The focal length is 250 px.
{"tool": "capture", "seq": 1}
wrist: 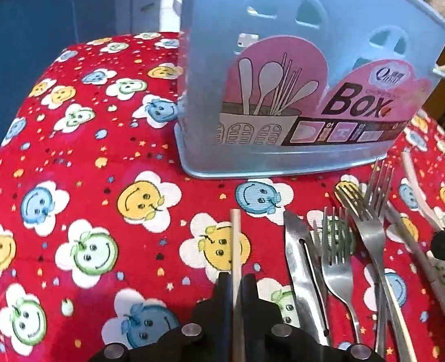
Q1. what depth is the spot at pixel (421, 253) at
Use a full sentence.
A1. Seen from the camera, the spot at pixel (421, 253) lies at a depth of 140 millimetres.

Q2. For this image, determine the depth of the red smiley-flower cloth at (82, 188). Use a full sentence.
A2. In camera coordinates, the red smiley-flower cloth at (82, 188) has a depth of 147 millimetres.

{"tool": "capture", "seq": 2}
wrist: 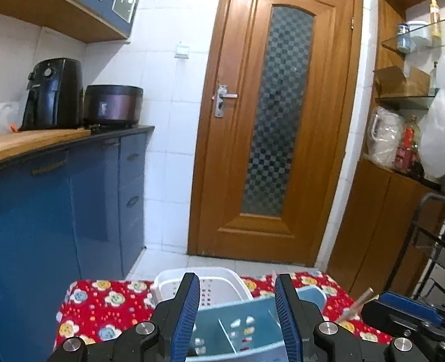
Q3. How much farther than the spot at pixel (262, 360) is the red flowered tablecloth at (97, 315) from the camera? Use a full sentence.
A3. Measured from the camera, the red flowered tablecloth at (97, 315) sits behind the spot at pixel (262, 360) by 157 millimetres.

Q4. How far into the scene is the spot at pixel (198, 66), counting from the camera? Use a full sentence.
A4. The z-distance from the camera to the spot at pixel (198, 66) is 1333 millimetres.

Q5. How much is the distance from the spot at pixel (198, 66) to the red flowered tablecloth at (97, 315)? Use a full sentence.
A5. The distance of the spot at pixel (198, 66) from the red flowered tablecloth at (97, 315) is about 1320 millimetres.

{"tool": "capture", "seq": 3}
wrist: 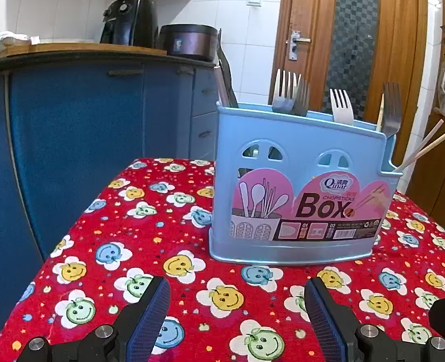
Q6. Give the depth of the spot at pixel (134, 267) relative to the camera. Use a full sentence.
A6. In this image, the depth of the spot at pixel (134, 267) is roughly 217 millimetres.

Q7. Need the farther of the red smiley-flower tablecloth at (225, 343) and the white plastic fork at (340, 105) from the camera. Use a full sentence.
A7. Between the red smiley-flower tablecloth at (225, 343) and the white plastic fork at (340, 105), the more distant from the lens is the white plastic fork.

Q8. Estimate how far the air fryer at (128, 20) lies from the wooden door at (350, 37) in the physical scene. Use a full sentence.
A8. The wooden door at (350, 37) and the air fryer at (128, 20) are 1129 millimetres apart.

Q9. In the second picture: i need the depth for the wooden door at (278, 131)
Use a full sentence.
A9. The range from the camera to the wooden door at (278, 131) is 1406 millimetres.

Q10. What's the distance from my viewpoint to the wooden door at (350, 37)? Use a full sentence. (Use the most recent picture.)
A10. The depth at the wooden door at (350, 37) is 1122 millimetres.

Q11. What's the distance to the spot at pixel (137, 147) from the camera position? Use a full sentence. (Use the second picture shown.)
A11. The spot at pixel (137, 147) has a depth from the camera of 1280 millimetres.

